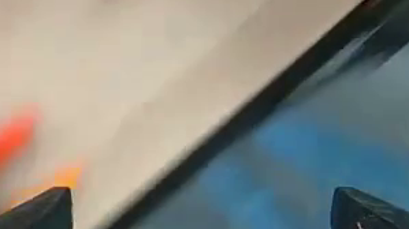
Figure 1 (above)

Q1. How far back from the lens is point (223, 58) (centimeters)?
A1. 29.5 cm

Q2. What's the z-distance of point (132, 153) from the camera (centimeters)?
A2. 29.0 cm

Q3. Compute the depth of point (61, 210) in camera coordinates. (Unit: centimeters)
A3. 9.4 cm

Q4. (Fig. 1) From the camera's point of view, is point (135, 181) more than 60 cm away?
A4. No

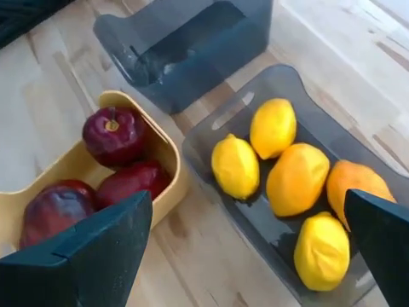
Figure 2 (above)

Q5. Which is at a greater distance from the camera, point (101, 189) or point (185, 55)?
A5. Point (185, 55)

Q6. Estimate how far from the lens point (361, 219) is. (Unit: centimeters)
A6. 9.1 cm

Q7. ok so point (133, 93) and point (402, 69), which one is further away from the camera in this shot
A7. Point (133, 93)

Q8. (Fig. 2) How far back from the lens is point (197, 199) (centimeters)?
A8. 33.0 cm

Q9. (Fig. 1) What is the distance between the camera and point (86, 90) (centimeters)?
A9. 25.8 cm

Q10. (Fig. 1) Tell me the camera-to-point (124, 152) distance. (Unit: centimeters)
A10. 28.6 cm

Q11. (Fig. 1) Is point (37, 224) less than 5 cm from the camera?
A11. No

